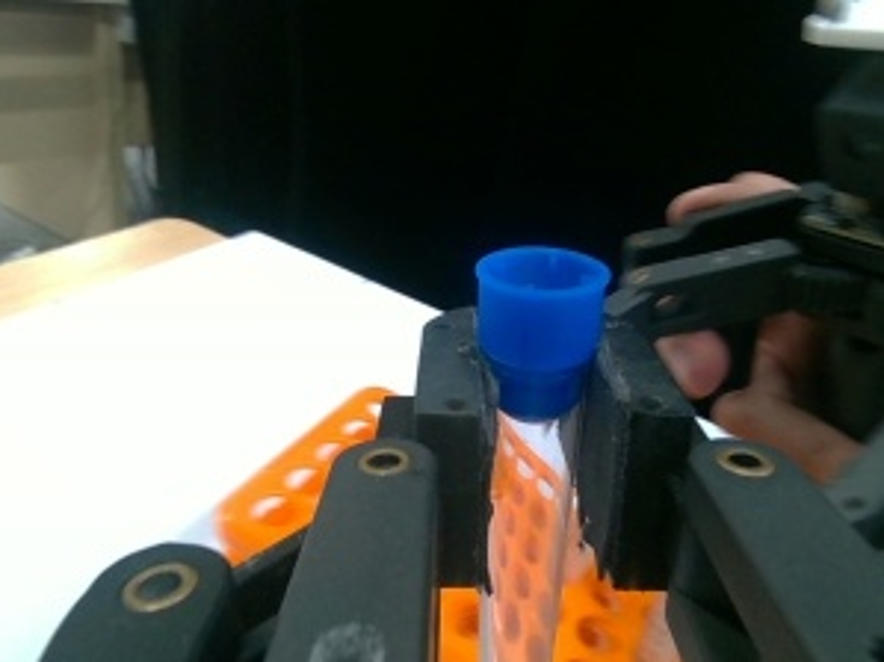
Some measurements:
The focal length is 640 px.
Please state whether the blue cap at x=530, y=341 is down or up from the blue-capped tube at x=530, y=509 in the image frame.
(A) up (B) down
(A) up
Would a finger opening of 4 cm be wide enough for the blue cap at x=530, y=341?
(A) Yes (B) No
(A) Yes
